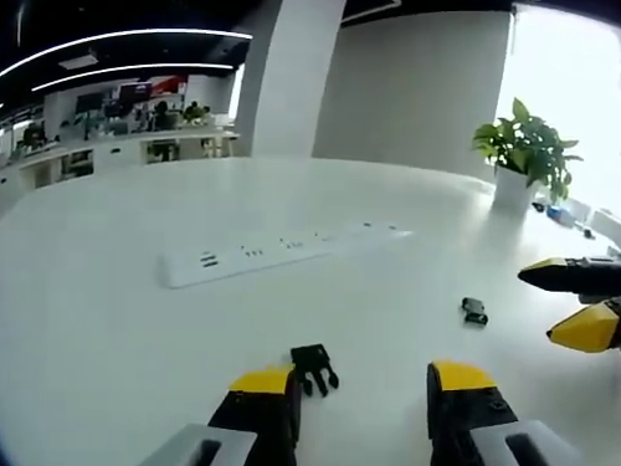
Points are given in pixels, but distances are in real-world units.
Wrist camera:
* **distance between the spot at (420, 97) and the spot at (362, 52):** 0.99 meters
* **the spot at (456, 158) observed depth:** 1.95 meters
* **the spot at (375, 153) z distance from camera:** 2.61 meters
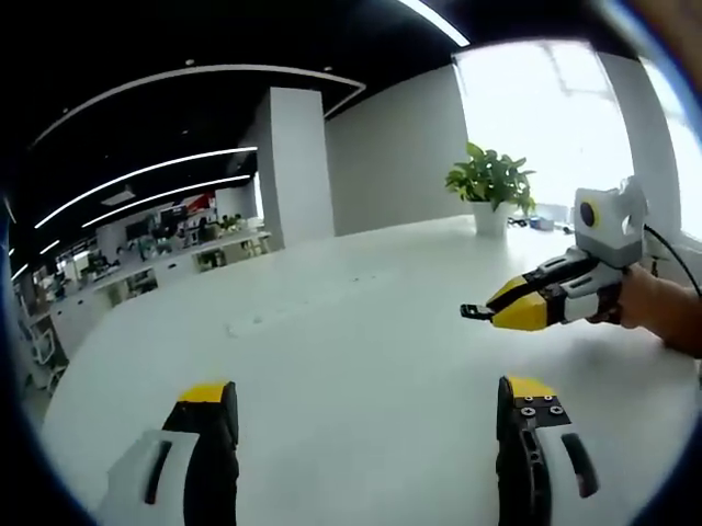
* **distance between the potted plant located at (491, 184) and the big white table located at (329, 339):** 0.77 meters
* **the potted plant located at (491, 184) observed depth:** 0.69 meters
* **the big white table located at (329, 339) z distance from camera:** 0.26 meters
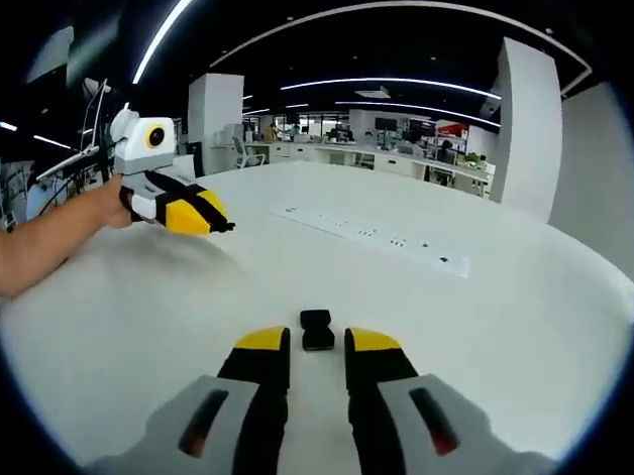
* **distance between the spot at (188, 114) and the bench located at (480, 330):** 5.65 meters
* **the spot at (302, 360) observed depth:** 0.11 meters
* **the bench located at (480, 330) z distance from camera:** 0.12 meters
